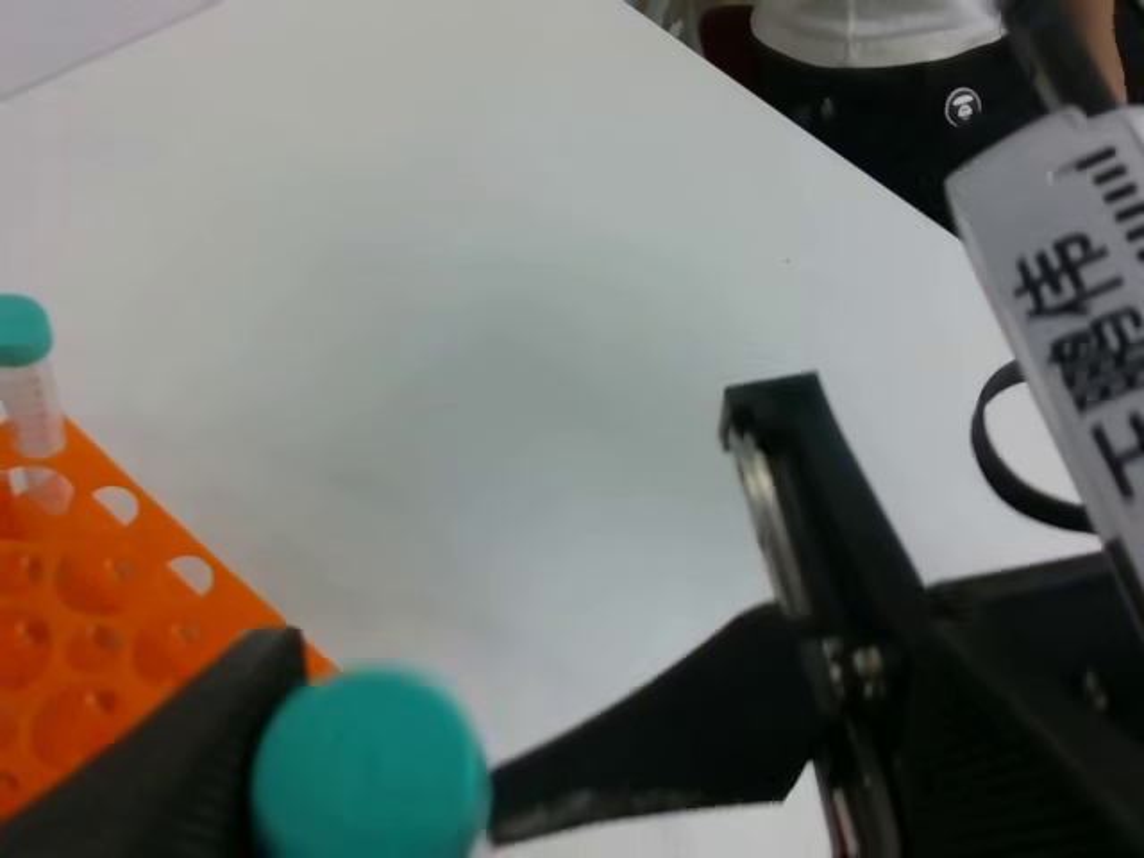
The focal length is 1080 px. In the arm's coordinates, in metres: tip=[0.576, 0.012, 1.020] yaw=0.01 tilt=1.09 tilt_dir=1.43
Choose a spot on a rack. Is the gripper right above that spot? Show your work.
Rack: at (70, 628)
Where the gripper would land: below the picture
Error right in the picture ≈ -0.103 m
Error up in the picture ≈ 0.106 m
Picture right, in the arm's axes = (cos(yaw), sin(yaw)) = (cos(0.01), sin(0.01)) = (1.000, 0.010)
Picture up, in the arm's axes = (-sin(yaw), cos(yaw)) = (-0.010, 1.000)
Move = error right · picture right + error up · picture up = -0.103 · (1.000, 0.010) + 0.106 · (-0.010, 1.000) = (-0.104, 0.105) m
Goal = tip + move = (0.576, 0.012) + (-0.104, 0.105) = (0.472, 0.117) m
Length of the move = √((-0.104)² + 0.105²) = 0.148 m
Lined up (within 0.02 m)? 0.148 ≥ 0.02, so no
